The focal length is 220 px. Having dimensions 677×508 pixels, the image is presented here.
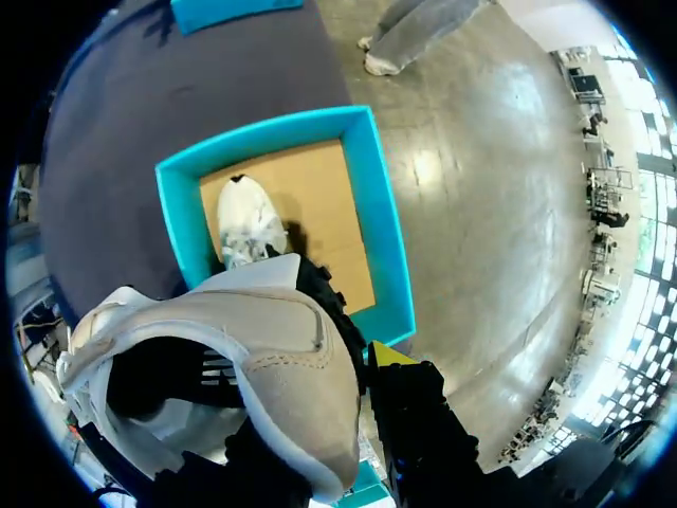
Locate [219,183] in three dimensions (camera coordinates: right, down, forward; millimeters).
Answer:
(-236, -135, 325)

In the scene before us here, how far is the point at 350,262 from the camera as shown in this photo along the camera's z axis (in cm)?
44.0

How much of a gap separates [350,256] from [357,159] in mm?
186

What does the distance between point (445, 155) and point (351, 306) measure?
142.9 cm

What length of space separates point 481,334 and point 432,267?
3.978 feet

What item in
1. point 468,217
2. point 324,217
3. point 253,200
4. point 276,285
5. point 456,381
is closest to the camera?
point 276,285

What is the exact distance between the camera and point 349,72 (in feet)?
3.348

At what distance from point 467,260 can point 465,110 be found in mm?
1290

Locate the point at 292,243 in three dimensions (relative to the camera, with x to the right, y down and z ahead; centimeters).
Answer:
(-11.1, -3.0, 39.4)

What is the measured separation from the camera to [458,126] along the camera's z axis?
1.377 metres

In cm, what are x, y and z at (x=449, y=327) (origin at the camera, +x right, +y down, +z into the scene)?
(83.9, 59.1, 176.8)

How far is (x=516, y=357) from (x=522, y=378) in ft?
4.434

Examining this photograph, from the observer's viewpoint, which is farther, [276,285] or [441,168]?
[441,168]

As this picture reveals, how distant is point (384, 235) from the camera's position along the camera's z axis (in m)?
0.346

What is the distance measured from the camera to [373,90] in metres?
1.104

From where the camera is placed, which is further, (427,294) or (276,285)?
(427,294)

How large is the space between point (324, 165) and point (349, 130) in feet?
0.273

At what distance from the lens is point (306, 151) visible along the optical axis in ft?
1.193

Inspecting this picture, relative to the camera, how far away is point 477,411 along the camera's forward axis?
2.655 meters

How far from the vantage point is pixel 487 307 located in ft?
6.367

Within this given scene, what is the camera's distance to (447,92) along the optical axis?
128.3 cm

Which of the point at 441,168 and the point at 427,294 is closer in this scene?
the point at 441,168

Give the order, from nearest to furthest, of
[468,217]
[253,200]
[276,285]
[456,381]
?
[276,285]
[253,200]
[468,217]
[456,381]
